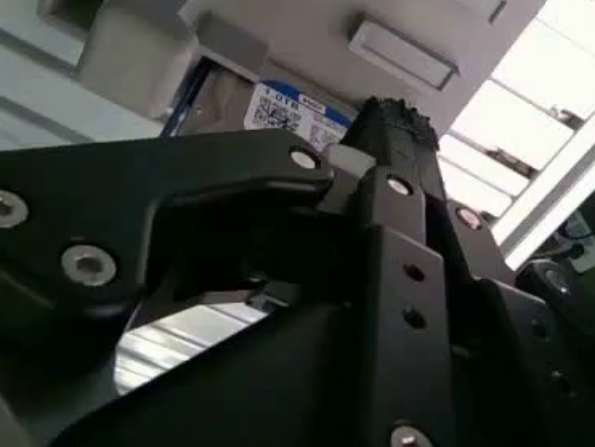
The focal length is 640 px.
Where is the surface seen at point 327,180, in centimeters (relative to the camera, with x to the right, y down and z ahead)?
(0.5, -0.8, 11.1)

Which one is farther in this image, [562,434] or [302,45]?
[302,45]

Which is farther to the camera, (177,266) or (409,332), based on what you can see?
(177,266)

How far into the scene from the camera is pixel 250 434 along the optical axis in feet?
0.226

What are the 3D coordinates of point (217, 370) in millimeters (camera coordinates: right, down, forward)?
(-9, 17, 75)

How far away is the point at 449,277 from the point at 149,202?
56 millimetres

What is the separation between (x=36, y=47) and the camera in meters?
0.348

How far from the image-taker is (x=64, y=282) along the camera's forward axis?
70 millimetres

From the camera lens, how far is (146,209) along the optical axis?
0.280 feet

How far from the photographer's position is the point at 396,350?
76 mm

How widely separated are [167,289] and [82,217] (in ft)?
0.088

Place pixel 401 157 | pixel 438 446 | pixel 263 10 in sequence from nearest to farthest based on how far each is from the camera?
pixel 438 446
pixel 401 157
pixel 263 10

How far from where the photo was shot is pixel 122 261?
0.075m

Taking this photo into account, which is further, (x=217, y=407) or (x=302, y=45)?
(x=302, y=45)

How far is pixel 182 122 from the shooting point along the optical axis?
10.08 inches

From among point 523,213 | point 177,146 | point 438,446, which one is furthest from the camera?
point 523,213

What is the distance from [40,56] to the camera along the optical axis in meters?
0.351

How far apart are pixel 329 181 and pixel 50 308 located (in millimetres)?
56

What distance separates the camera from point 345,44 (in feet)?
1.050

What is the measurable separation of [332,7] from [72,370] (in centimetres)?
27.0

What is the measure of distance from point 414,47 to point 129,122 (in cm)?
16.8

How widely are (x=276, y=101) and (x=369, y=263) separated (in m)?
0.219

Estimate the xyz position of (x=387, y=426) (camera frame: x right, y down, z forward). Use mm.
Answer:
(9, 21, 66)
